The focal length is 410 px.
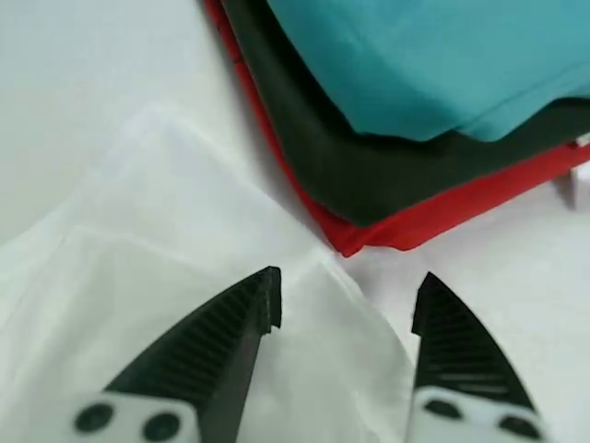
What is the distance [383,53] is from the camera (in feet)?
0.322

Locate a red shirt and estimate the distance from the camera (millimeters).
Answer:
(415,226), 130 millimeters

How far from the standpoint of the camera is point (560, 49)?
0.295ft

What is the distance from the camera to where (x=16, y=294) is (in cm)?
17.5

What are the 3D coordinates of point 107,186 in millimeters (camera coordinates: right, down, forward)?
(-83, -15, 175)

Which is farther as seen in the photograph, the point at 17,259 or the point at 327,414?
the point at 17,259

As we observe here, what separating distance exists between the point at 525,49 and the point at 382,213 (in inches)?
1.99

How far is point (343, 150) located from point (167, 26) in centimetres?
11.6

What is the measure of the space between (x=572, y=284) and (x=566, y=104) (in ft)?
0.199

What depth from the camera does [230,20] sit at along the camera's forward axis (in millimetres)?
154

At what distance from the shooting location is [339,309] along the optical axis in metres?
0.149

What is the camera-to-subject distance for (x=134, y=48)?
0.605ft

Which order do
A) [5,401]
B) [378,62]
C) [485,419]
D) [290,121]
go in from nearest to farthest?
[485,419] < [378,62] < [290,121] < [5,401]

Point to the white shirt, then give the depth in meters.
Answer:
(185, 259), 0.164 meters

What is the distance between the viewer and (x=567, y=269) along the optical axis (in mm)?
138

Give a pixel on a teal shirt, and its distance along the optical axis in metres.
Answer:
(433, 55), 0.094 metres

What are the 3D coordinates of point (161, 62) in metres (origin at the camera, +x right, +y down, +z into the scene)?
(-0.062, -0.069, 0.181)

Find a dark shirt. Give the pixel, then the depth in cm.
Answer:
(323,149), 12.3 cm

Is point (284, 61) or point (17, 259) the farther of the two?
point (17, 259)

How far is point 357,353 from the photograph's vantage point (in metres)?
0.146

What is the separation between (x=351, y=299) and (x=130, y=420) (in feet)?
0.299
